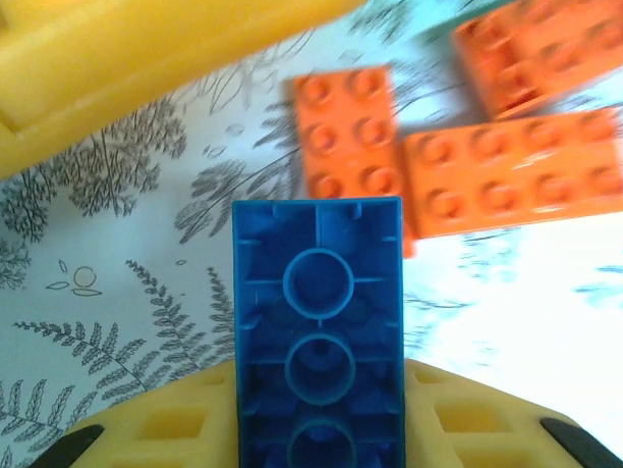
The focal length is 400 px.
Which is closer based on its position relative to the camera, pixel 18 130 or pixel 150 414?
pixel 150 414

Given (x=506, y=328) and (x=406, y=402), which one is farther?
(x=506, y=328)

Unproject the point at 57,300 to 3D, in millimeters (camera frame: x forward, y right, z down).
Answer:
(135, -87, 23)

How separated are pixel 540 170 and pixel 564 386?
0.072 m

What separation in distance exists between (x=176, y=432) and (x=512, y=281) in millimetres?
111

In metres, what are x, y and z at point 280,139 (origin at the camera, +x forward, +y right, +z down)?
(0.137, -0.011, -0.033)

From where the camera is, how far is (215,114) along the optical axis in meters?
0.139

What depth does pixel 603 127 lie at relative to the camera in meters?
0.115

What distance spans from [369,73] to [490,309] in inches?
3.41

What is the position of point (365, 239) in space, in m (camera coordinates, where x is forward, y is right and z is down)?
(0.079, 0.011, 0.001)

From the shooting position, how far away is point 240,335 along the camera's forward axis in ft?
0.253

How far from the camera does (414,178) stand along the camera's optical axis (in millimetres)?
115

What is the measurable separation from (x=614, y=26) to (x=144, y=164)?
155 millimetres

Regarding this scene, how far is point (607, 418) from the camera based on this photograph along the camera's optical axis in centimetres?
12.7

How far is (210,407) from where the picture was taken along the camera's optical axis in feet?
0.227

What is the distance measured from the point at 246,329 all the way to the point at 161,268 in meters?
0.068

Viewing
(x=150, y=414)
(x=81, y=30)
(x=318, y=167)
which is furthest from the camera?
(x=318, y=167)

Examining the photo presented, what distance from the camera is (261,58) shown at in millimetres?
140

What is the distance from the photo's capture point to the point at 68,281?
0.443 feet

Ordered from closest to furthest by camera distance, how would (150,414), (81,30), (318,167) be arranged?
(150,414)
(81,30)
(318,167)

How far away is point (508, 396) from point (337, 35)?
4.89 inches

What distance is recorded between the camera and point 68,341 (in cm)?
13.3

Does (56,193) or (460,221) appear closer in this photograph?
(460,221)
